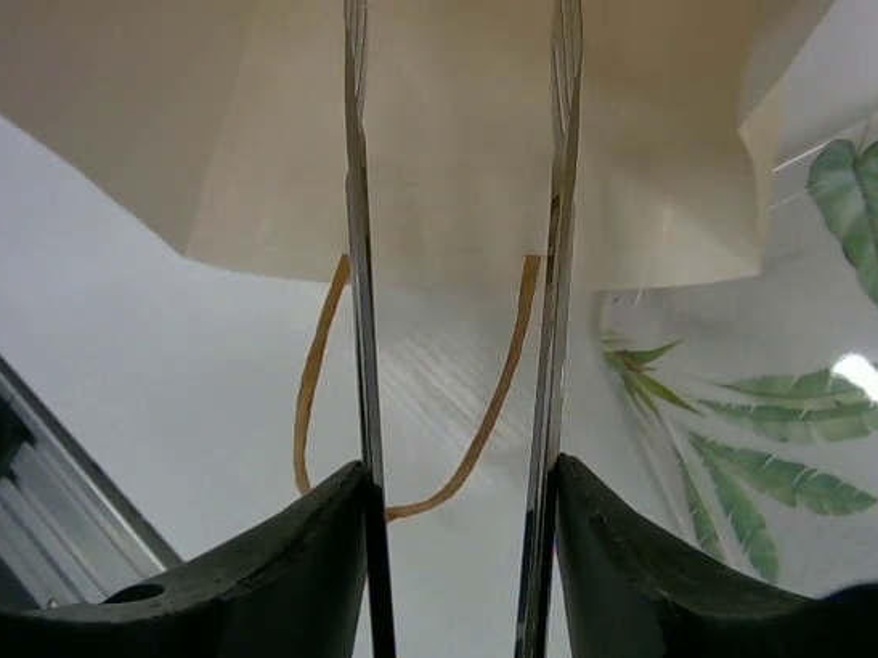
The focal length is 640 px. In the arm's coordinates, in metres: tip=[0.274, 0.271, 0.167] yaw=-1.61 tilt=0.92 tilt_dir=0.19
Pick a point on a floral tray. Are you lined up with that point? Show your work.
Floral tray: at (812, 400)
Spot straight below the gripper: (564, 436)
Error right in the picture: about 0.099 m
Error up in the picture: about 0.015 m
Picture right, in the arm's axes = (cos(yaw), sin(yaw)) = (cos(-1.61), sin(-1.61)) = (-0.039, -0.999)
Picture up, in the arm's axes = (-sin(yaw), cos(yaw)) = (0.999, -0.039)
Move = error right * picture right + error up * picture up = 0.099 * (-0.039, -0.999) + 0.015 * (0.999, -0.039) = (0.011, -0.099) m
New position = tip + move = (0.274, 0.271) + (0.011, -0.099) = (0.285, 0.172) m
Distance to move = sqrt(0.011^2 + (-0.099)^2) = 0.100 m
Lined up (within 0.02 m)? 0.100 >= 0.02, so no
